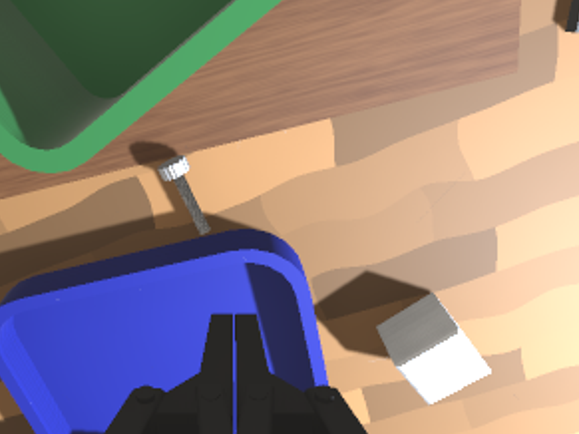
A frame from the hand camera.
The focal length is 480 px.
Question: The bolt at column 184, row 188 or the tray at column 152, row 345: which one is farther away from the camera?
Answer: tray

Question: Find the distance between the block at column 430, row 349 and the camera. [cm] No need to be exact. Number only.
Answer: 25

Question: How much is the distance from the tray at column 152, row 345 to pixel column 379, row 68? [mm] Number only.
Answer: 189

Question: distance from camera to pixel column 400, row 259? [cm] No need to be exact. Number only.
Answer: 27

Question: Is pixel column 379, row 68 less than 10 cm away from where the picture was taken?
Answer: No

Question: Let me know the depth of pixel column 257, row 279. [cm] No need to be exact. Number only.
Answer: 26

